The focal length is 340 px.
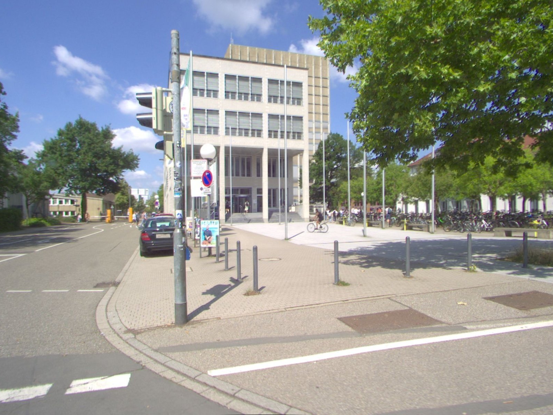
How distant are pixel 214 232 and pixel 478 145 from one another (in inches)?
357

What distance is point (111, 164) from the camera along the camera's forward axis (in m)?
60.7

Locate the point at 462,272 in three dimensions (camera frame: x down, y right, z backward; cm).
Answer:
(139, 414, -771)

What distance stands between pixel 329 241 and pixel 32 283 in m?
14.5

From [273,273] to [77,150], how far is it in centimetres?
6116

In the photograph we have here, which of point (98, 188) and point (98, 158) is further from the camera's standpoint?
point (98, 188)

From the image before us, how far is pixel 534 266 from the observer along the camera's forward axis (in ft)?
28.1

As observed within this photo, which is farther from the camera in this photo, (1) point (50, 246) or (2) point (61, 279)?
(1) point (50, 246)

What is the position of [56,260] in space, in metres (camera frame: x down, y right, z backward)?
(1.71, -7.35, -11.03)

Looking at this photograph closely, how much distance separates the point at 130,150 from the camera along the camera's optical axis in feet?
203

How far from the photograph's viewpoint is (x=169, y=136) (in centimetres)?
484

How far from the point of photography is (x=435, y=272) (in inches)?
308

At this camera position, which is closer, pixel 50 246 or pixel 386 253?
pixel 386 253

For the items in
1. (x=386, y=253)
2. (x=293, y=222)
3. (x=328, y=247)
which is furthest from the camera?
(x=293, y=222)

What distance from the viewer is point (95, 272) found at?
363 inches

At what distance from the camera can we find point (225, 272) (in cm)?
845

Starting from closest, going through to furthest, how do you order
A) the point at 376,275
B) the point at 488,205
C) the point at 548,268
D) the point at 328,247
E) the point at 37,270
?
1. the point at 376,275
2. the point at 548,268
3. the point at 37,270
4. the point at 328,247
5. the point at 488,205

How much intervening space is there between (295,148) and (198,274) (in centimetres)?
3644

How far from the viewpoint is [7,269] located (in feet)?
30.1

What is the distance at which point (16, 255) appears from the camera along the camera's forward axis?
39.5ft

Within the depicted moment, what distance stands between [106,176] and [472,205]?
66583mm

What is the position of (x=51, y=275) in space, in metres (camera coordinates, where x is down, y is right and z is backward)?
(1.69, -5.84, -8.54)

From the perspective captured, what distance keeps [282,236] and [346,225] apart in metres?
13.7
